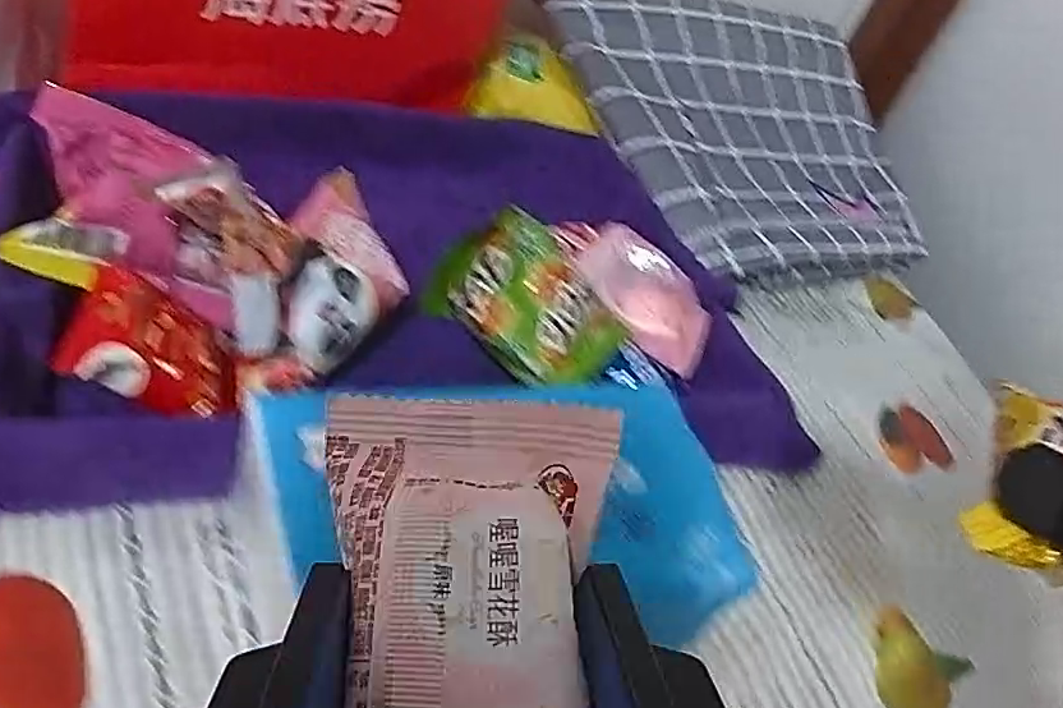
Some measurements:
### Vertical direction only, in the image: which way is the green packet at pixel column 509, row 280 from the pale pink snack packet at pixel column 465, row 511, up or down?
up

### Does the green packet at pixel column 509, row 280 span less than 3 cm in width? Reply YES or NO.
NO

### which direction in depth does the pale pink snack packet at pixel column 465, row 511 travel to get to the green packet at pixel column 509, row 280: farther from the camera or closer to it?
farther

